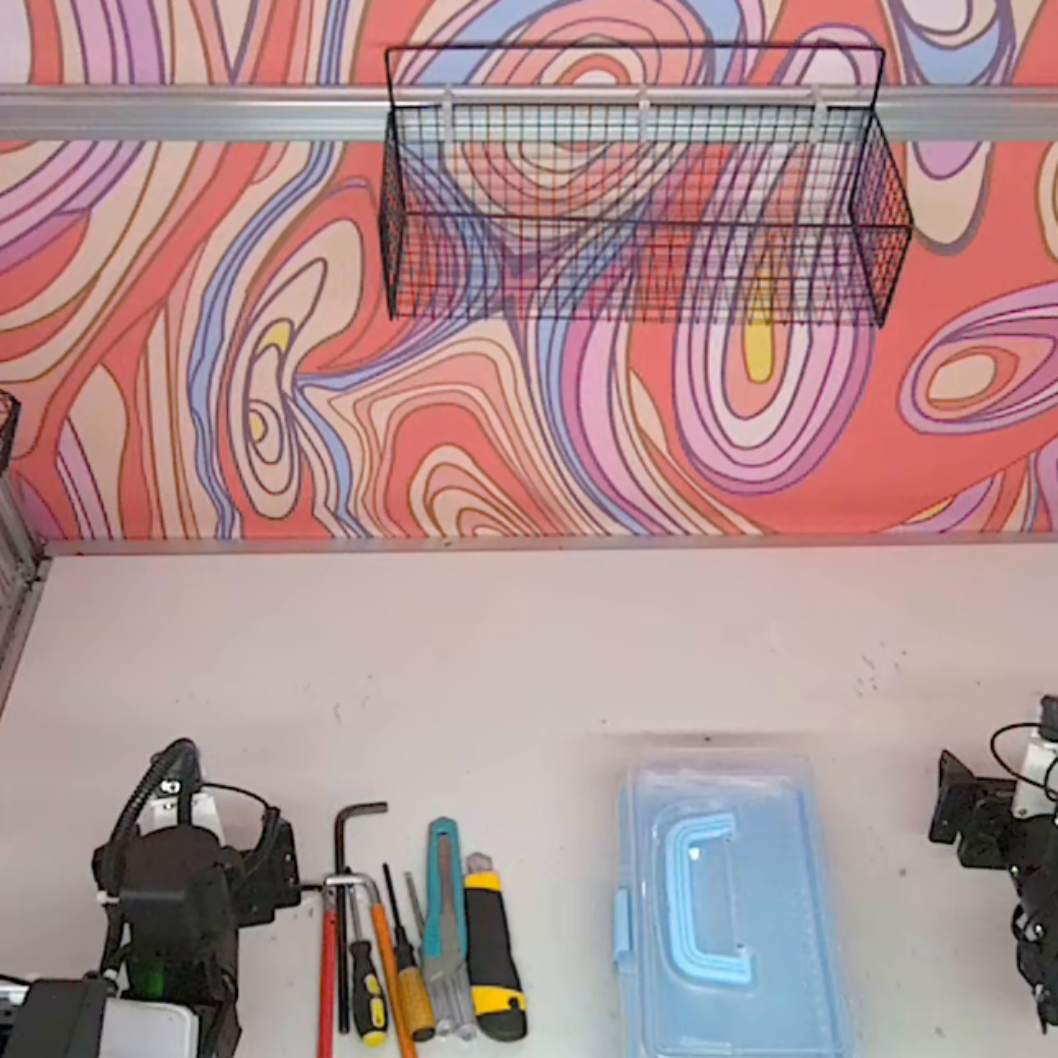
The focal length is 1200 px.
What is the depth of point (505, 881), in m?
0.99
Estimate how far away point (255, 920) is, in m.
0.88
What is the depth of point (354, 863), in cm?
99.6
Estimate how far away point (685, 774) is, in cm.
95.2
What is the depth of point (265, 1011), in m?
0.95
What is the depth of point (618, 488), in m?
1.24
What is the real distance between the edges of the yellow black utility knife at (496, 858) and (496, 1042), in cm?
14.9
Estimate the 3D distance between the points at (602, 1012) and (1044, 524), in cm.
74.0
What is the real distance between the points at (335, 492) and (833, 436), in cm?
50.5
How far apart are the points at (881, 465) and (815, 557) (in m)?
0.12
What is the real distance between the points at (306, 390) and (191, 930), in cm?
58.9
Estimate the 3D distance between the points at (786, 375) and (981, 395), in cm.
19.6
